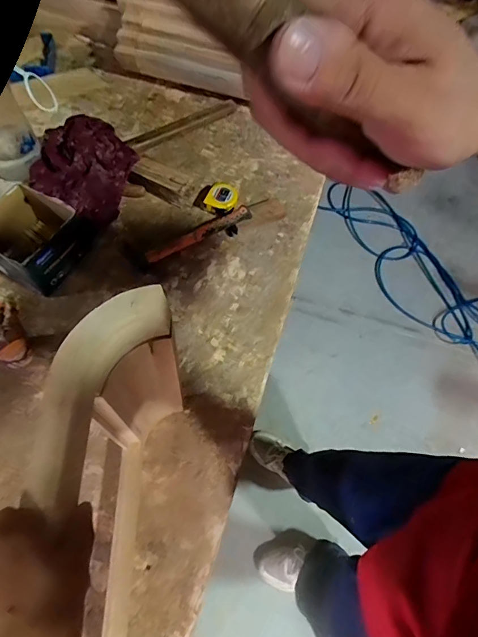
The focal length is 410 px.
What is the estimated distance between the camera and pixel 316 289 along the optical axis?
169.1cm

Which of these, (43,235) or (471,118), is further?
(43,235)

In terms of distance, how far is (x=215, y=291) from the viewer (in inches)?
31.55

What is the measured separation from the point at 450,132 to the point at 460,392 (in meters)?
1.624

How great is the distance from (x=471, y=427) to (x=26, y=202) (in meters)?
1.565

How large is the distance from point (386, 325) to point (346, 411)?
428 mm

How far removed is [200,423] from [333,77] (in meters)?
0.608

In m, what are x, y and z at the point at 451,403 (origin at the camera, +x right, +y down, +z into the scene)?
(0.800, 0.319, 1.547)

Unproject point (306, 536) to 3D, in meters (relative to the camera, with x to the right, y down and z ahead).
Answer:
(0.213, 0.687, 1.290)

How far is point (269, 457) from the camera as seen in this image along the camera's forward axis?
1332 millimetres

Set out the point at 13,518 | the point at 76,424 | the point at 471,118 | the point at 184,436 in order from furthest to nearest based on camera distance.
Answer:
the point at 184,436
the point at 76,424
the point at 13,518
the point at 471,118

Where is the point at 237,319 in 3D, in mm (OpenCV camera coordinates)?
(-4, 3, 783)

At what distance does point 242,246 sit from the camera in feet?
2.786

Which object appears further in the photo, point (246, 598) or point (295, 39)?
point (246, 598)

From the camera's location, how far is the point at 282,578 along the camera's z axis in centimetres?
120.8

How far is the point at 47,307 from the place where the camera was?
0.764 meters

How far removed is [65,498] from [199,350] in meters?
0.464

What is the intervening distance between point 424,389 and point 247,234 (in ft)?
3.590

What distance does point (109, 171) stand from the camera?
0.822 metres

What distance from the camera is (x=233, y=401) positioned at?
0.715 metres

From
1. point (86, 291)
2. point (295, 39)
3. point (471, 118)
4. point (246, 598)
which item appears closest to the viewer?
point (295, 39)

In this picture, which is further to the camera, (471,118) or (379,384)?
(379,384)

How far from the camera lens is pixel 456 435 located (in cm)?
146.2
